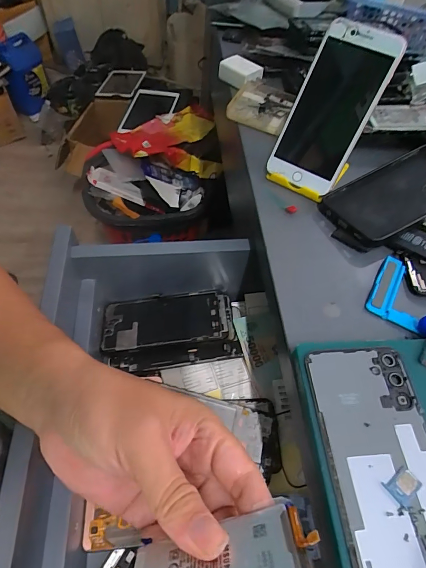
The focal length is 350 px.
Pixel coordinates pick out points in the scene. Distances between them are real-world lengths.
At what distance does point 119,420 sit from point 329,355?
6.14 inches

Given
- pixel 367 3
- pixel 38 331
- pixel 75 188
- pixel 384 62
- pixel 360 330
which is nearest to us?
pixel 38 331

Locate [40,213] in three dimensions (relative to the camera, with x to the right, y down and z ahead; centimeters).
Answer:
(-67.3, -27.6, 137.8)

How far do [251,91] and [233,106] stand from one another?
0.168 feet

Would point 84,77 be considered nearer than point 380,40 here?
No

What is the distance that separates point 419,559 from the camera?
19.7 cm

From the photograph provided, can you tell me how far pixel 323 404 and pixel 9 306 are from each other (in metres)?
0.250

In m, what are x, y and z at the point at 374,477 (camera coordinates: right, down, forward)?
(0.100, 0.120, 0.219)

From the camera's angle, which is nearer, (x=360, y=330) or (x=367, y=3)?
(x=360, y=330)

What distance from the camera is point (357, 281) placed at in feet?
1.071

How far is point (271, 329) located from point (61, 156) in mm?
1166

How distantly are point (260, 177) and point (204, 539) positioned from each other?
1.117 ft

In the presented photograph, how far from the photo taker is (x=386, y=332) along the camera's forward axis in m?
0.297

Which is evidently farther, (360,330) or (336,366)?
(360,330)

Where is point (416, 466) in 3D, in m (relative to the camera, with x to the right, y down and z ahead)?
(0.128, 0.115, 0.223)

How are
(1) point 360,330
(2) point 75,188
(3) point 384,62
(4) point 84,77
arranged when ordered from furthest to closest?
(4) point 84,77 > (2) point 75,188 > (3) point 384,62 > (1) point 360,330

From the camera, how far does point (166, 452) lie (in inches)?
7.49

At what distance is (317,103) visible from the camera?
35.9cm

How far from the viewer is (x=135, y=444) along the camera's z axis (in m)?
0.188

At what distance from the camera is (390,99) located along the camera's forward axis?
0.447 m

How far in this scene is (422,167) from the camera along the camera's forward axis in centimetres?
38.8

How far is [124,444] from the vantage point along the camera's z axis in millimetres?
188

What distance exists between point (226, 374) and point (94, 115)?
1287 mm
